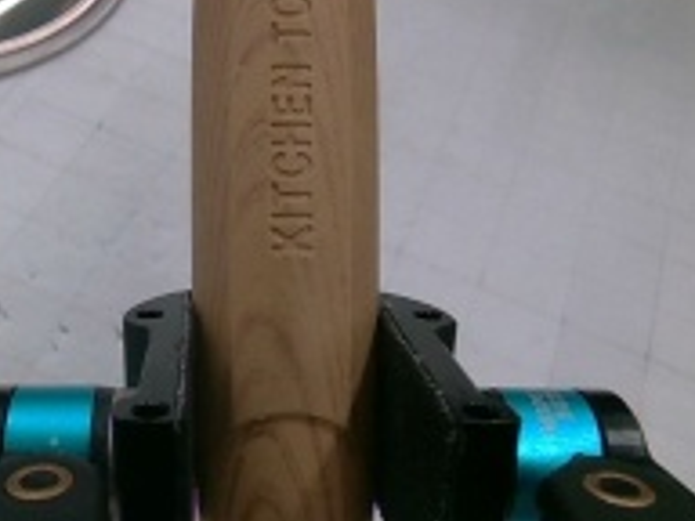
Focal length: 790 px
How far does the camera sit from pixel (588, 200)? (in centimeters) 26.2
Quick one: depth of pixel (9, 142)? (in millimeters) 218
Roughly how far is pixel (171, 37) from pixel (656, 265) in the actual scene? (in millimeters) 167
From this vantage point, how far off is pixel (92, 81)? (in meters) 0.240
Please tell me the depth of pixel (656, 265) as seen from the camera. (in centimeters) 25.2
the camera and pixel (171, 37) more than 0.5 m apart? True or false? false
